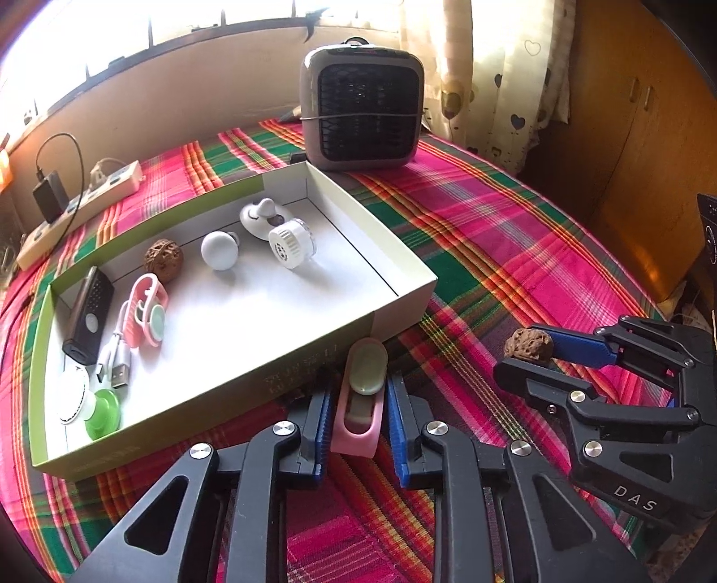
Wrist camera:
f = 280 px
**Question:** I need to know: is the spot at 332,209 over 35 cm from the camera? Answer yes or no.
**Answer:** No.

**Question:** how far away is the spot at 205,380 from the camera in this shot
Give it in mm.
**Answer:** About 119 mm from the camera.

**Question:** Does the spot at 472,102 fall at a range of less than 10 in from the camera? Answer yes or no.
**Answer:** No.

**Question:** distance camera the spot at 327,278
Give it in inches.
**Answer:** Its depth is about 6.4 in.

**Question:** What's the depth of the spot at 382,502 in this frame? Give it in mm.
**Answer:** 94 mm from the camera.

